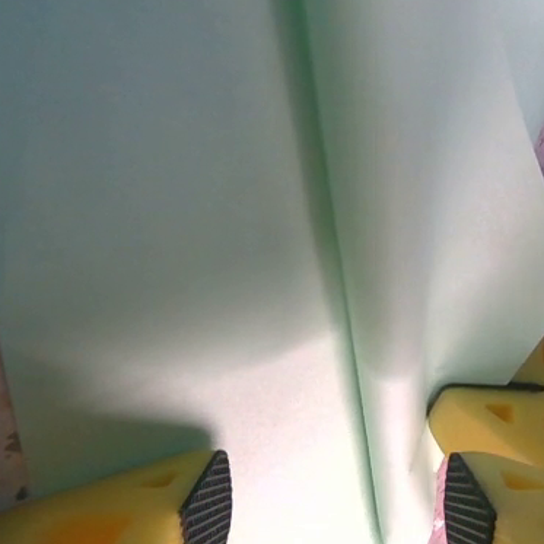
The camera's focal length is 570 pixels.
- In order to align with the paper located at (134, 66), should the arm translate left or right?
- Left, judging by the image.
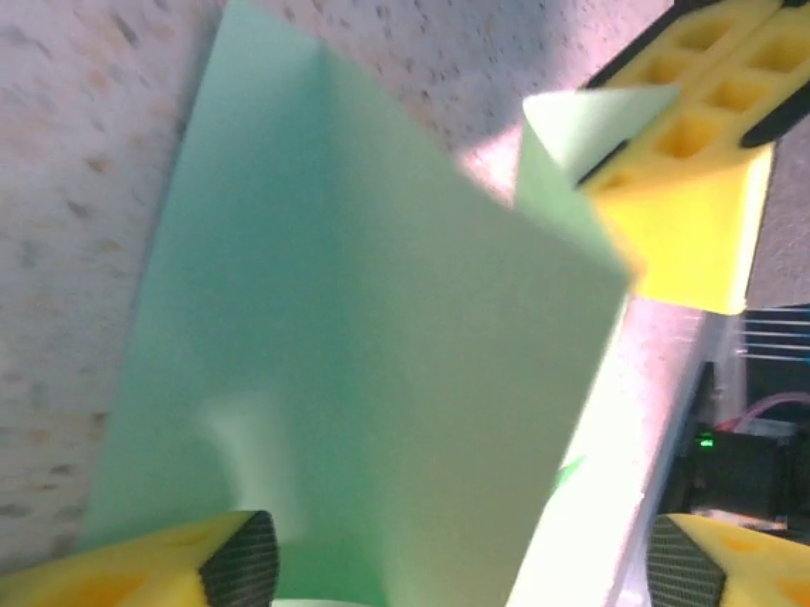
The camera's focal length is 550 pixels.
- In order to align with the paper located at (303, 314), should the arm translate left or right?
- Left, judging by the image.
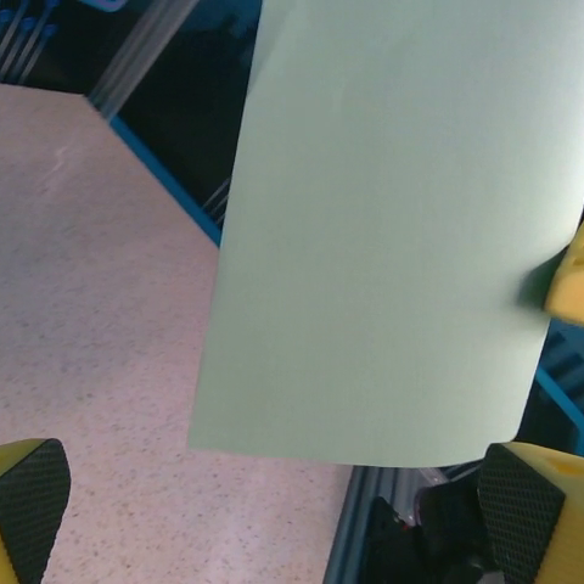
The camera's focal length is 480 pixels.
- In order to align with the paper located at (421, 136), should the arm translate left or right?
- Right, judging by the image.
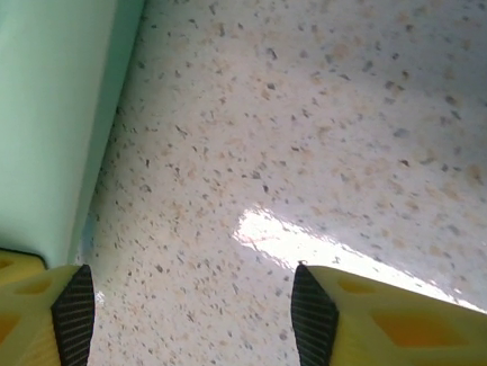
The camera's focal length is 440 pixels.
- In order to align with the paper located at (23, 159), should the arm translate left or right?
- Left, judging by the image.
